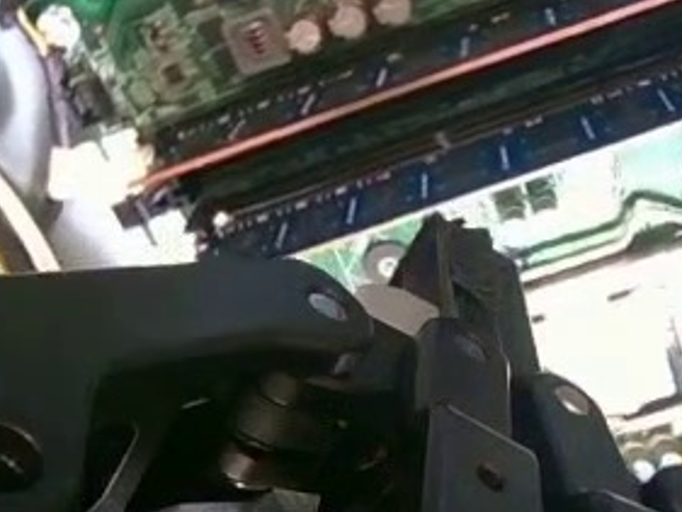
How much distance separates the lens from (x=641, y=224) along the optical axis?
20.9cm

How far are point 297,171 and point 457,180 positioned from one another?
3.9cm

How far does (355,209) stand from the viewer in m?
0.187

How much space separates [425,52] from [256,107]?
3.6cm

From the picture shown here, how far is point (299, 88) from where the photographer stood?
0.624 feet

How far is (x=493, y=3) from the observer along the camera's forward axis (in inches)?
7.38

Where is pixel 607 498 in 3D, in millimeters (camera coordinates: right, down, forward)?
(27, 25, 95)

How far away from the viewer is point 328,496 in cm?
10.9

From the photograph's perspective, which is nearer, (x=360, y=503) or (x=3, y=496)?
(x=3, y=496)

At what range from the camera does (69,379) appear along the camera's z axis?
0.081 m

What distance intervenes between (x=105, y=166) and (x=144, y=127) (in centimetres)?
1.4

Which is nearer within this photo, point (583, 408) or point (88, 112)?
point (583, 408)

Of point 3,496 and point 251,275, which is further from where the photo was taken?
point 251,275

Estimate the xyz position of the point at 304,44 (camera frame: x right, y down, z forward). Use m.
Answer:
(-0.007, -0.040, 0.187)

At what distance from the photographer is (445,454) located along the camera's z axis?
89mm

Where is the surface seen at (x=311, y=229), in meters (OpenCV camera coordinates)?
(-0.005, -0.005, 0.187)

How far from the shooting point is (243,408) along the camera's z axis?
0.348 feet

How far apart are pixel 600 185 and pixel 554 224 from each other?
0.013 meters

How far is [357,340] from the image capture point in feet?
0.358

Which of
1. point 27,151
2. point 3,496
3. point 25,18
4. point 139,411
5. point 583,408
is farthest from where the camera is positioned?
point 27,151

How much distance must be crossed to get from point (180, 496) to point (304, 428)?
15mm

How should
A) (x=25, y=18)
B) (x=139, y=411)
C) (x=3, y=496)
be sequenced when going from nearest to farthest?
(x=3, y=496), (x=139, y=411), (x=25, y=18)

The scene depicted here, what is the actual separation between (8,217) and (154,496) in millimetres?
143
